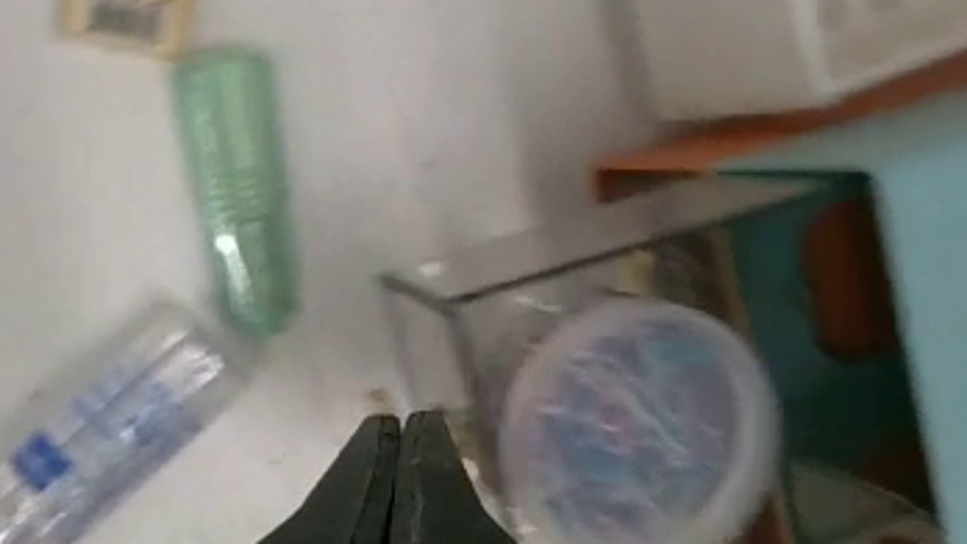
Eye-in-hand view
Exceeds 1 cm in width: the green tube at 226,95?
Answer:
yes
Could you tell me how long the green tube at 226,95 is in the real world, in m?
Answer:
0.085 m
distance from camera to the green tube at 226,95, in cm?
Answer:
31.5 cm
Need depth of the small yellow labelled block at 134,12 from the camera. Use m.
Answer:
0.305 m
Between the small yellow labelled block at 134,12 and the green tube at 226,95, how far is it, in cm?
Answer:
3.3 cm
